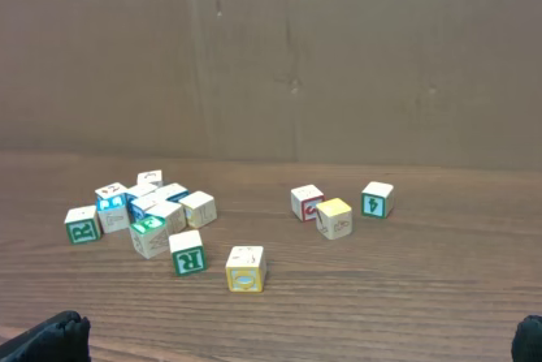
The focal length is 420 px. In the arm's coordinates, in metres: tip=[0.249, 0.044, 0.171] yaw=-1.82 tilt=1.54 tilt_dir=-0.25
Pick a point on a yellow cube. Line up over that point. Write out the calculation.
Yellow cube: pixel (334, 214)
Where the gripper would land: below the picture
Offset right in the picture ≈ 0.014 m
Offset up in the picture ≈ 0.312 m
Picture right, in the arm's axes = (cos(yaw), sin(yaw)) = (cos(-1.82), sin(-1.82)) = (-0.247, -0.969)
Picture up, in the arm's axes = (-sin(yaw), cos(yaw)) = (0.969, -0.247)
Move = offset right × picture right + offset up × picture up = 0.014 × (-0.247, -0.969) + 0.312 × (0.969, -0.247) = (0.299, -0.091) m
Goal = tip + move = (0.249, 0.044) + (0.299, -0.091) = (0.548, -0.047) m
Distance to move = √(0.299² + (-0.091)²) = 0.313 m
Lined up to begin with (within 0.02 m)? 0.313 ≥ 0.02, so no
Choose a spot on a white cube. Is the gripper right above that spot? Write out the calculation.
White cube: pixel (199, 202)
Where the gripper would land: below the picture
Offset right in the picture ≈ -0.139 m
Offset up in the picture ≈ 0.353 m
Picture right, in the arm's axes = (cos(yaw), sin(yaw)) = (cos(-1.82), sin(-1.82)) = (-0.247, -0.969)
Picture up, in the arm's axes = (-sin(yaw), cos(yaw)) = (0.969, -0.247)
Move = offset right × picture right + offset up × picture up = -0.139 × (-0.247, -0.969) + 0.353 × (0.969, -0.247) = (0.376, 0.048) m
Goal = tip + move = (0.249, 0.044) + (0.376, 0.048) = (0.625, 0.092) m
Distance to move = √(0.376² + 0.048²) = 0.379 m
Lined up (within 0.02 m)? 0.379 ≥ 0.02, so no
